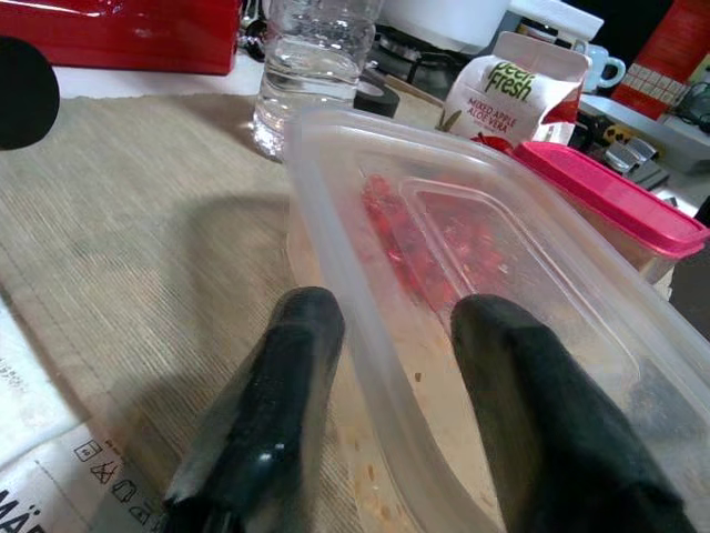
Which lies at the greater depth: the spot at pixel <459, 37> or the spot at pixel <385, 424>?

spot at pixel <459, 37>

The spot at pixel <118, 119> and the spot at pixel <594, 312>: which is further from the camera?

spot at pixel <118, 119>

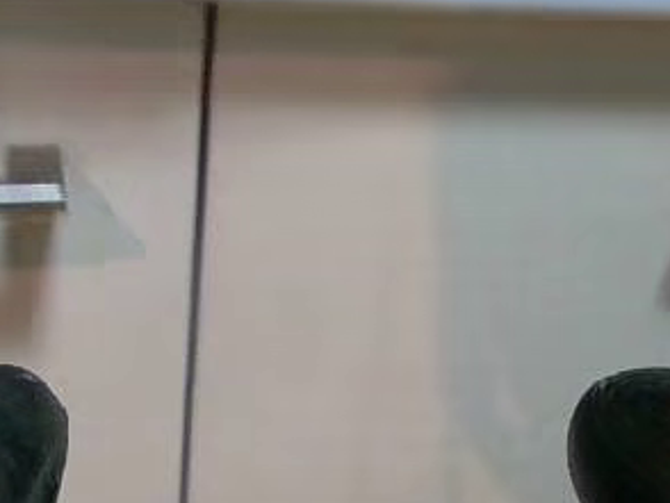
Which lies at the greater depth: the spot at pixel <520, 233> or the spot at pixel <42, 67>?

spot at pixel <520, 233>

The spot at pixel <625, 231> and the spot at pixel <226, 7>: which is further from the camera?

spot at pixel <625, 231>

